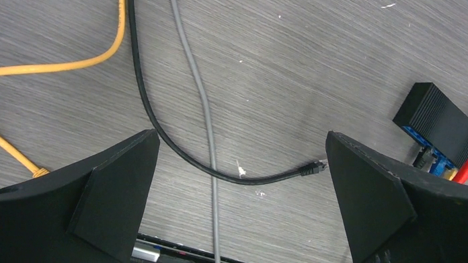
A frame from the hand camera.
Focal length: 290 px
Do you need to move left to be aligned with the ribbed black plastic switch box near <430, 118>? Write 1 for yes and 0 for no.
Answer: 0
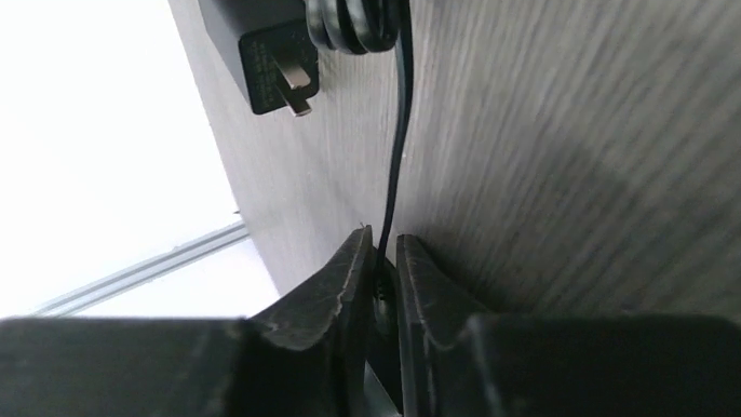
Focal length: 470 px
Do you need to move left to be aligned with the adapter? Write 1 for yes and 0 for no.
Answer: 1
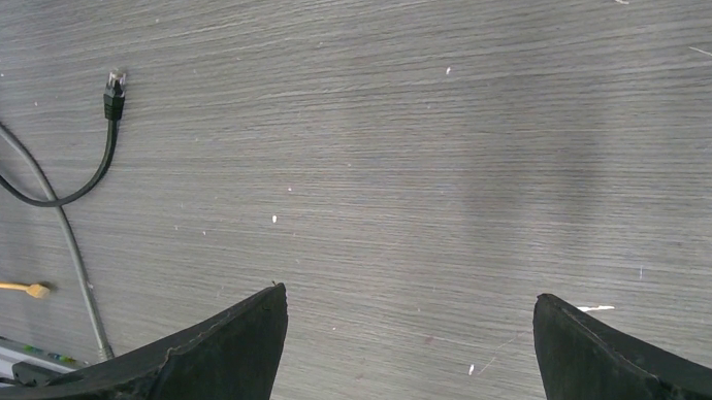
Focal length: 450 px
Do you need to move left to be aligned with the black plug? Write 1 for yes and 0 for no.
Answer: 1
